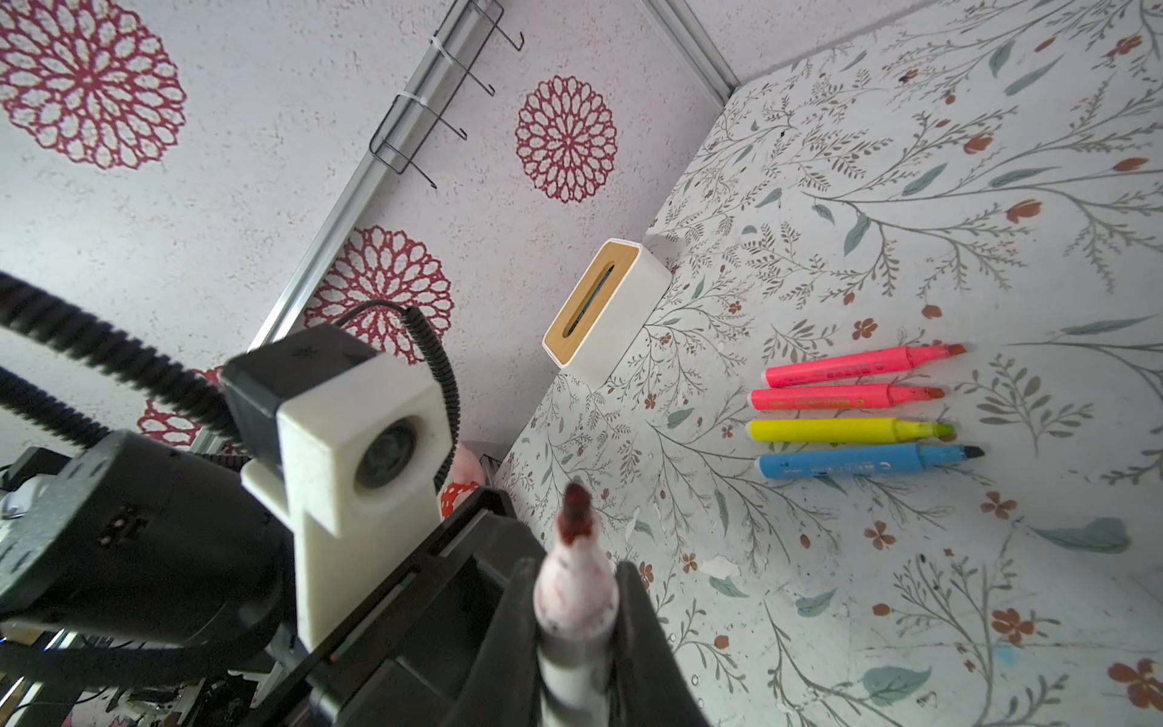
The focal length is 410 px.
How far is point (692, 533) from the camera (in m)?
0.328
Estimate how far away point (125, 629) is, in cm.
12.8
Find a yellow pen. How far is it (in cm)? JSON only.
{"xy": [882, 430], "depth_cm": 24.6}
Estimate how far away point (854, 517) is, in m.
0.247
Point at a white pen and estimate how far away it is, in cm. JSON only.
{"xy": [575, 589], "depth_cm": 6.4}
